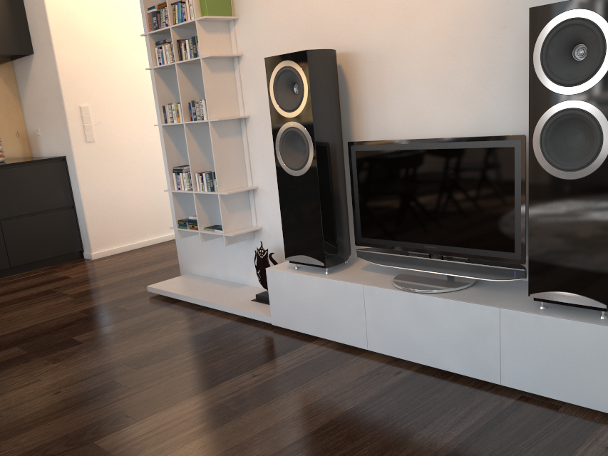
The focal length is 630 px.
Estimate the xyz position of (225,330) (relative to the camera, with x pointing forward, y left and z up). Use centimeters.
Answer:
(329, 41, -54)

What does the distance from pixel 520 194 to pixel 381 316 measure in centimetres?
77

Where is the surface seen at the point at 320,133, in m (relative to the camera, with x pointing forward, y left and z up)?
(2.83, -0.07, 0.41)

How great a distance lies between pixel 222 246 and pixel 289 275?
3.46 feet

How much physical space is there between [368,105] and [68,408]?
1.88 metres

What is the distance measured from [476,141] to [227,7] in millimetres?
1707

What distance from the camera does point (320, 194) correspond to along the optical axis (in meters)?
2.87

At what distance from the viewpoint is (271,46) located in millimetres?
3356

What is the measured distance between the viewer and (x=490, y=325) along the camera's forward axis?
233 centimetres

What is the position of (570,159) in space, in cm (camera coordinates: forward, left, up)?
(207, -85, 22)

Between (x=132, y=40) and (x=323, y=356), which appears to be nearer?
(x=323, y=356)

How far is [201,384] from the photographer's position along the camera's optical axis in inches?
104

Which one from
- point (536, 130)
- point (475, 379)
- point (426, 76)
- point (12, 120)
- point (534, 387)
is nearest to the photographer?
point (536, 130)

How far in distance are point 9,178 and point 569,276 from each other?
14.3 ft

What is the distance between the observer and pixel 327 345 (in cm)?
296

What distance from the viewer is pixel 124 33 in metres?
5.50

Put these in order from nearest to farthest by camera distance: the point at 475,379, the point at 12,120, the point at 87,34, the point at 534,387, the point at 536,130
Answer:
the point at 536,130
the point at 534,387
the point at 475,379
the point at 87,34
the point at 12,120

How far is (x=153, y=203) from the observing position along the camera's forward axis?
5.79 metres

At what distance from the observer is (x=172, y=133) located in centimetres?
387

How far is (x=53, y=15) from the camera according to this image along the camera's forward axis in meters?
5.06

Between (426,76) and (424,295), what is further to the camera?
(426,76)

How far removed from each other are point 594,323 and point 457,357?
22.1 inches

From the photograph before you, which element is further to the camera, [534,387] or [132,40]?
[132,40]
